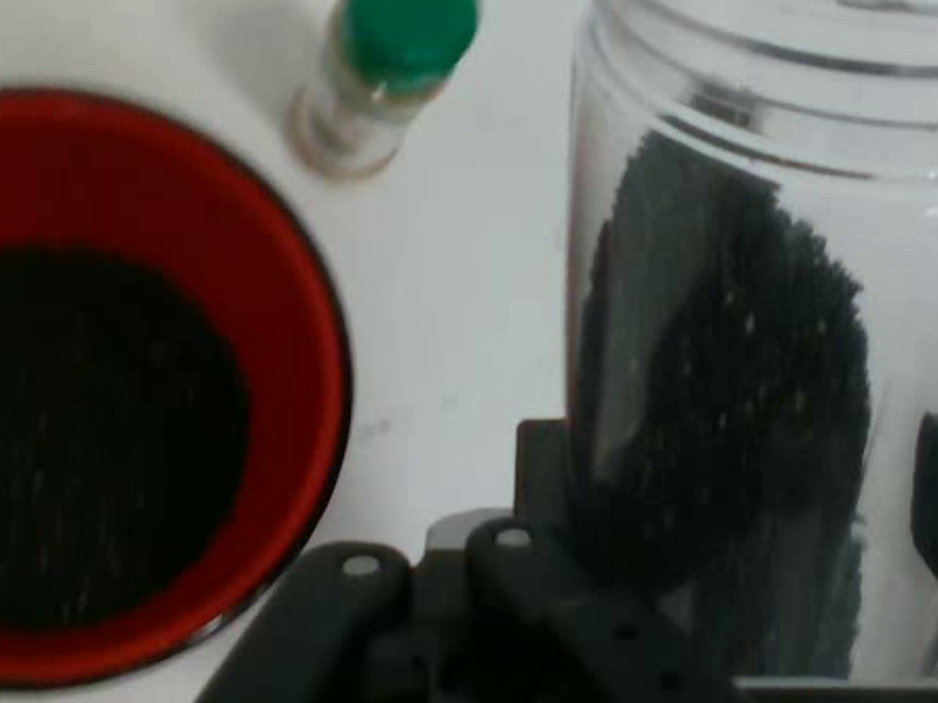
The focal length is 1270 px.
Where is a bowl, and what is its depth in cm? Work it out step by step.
Pixel: (288, 338)
Edge pixels: (108, 98), (108, 676)
Span in pixels = 676 - 98 = 578 px
Physical span ≈ 15.7 cm
Distance = focal length · physical span / span in pixels = 1270 · 15.7 / 578 = 34.5 cm
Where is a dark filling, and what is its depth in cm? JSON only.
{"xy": [45, 440], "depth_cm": 38.4}
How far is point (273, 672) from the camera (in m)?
0.118
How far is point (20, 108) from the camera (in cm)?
34.8
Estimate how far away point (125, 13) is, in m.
0.426
